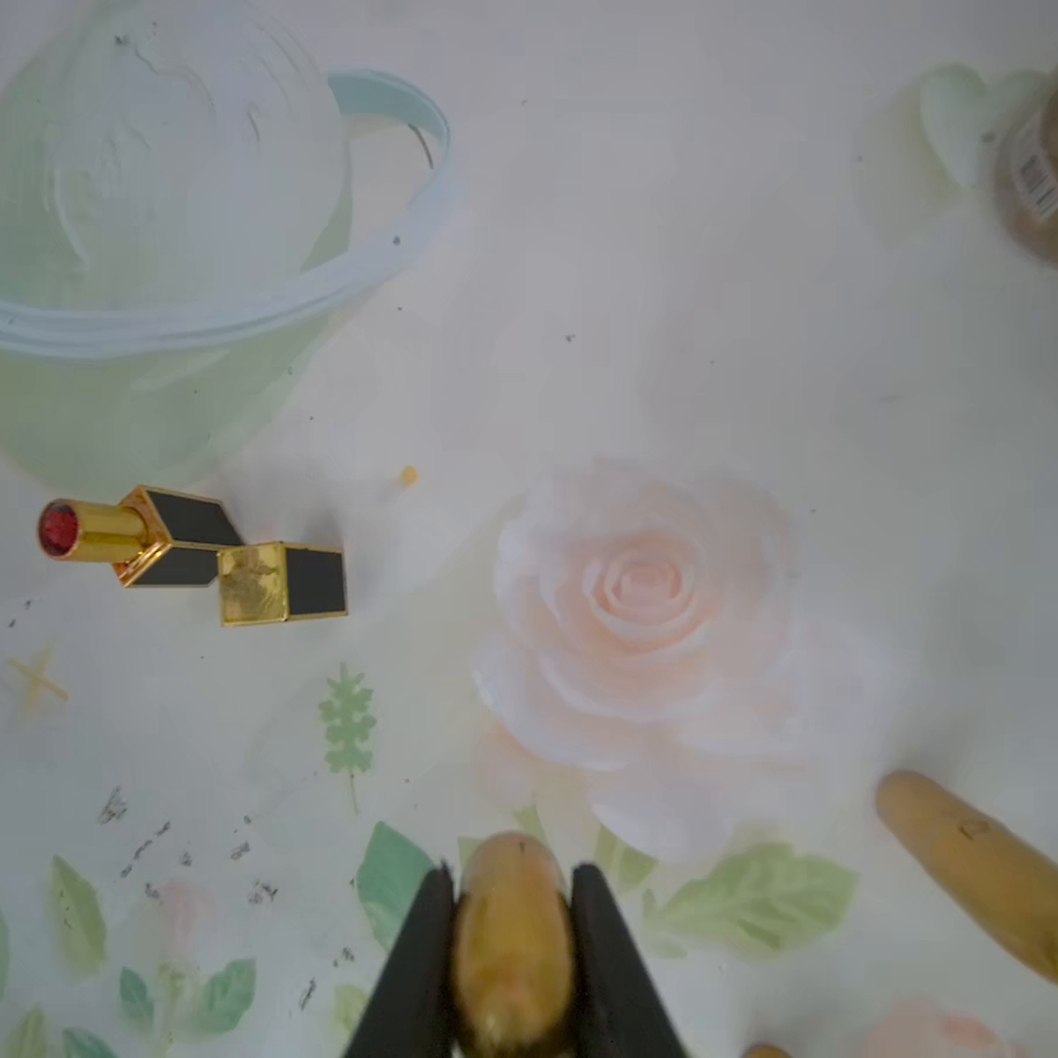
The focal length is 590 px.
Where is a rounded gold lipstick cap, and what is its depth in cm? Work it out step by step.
Pixel: (510, 942)
Edges: (452, 945), (575, 945)
Size in the image = 575 - 452 = 123 px
Real size ≈ 1.6 cm
Distance from the camera = focal length * real size / size in the image = 590 * 1.6 / 123 = 7.7 cm
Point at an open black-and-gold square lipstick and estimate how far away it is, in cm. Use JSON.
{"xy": [128, 537], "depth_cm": 18.1}
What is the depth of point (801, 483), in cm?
17.9
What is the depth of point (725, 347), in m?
0.19
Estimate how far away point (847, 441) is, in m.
0.18
